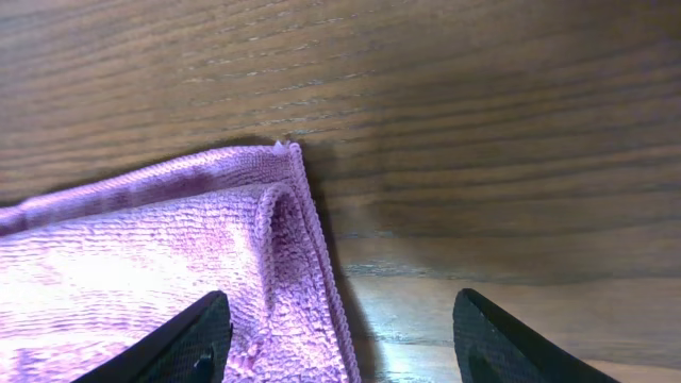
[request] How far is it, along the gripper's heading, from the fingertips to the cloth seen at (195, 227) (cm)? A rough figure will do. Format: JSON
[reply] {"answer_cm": 4}
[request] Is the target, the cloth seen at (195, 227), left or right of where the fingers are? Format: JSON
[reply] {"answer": "left"}
